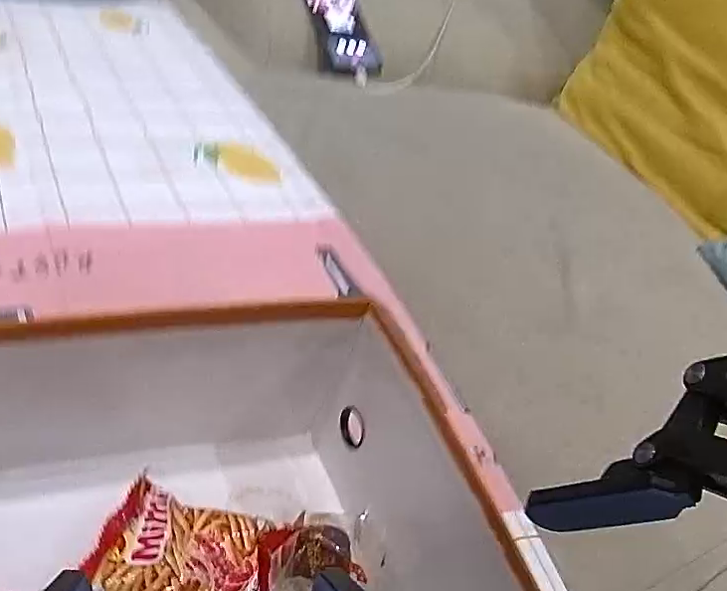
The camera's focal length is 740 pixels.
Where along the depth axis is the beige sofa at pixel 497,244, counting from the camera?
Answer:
70.6 cm
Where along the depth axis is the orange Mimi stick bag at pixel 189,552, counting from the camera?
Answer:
31.3 cm
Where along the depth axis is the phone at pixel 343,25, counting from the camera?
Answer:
92.2 cm
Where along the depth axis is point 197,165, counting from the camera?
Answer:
62.9 cm
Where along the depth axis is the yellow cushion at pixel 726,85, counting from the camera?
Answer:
88.2 cm
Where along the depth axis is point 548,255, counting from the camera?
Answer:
72.5 cm
